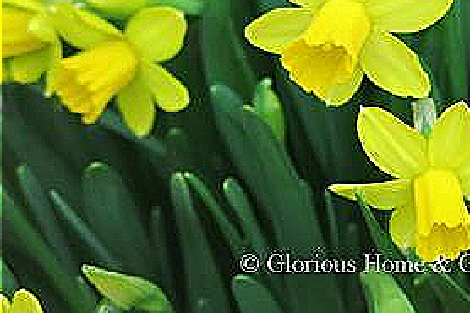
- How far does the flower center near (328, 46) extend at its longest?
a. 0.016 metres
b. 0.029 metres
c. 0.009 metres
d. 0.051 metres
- b.
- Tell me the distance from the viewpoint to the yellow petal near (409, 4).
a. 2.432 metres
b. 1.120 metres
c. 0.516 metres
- c.
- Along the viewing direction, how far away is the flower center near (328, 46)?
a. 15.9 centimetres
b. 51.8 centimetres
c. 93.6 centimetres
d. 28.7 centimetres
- b.
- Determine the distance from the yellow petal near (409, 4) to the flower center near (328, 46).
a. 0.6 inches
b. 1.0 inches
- b.
